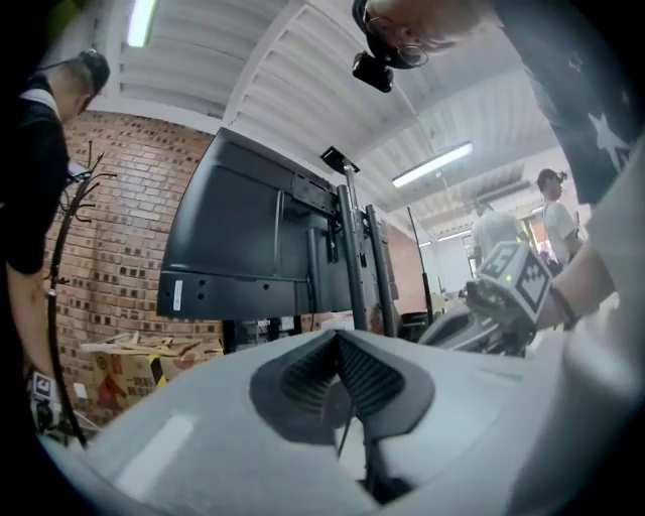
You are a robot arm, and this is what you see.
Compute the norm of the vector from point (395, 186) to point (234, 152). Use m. 2.74 m.
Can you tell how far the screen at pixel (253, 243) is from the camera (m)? 0.38 m.
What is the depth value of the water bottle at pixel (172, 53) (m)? I can't tell, because I don't see any water bottle.
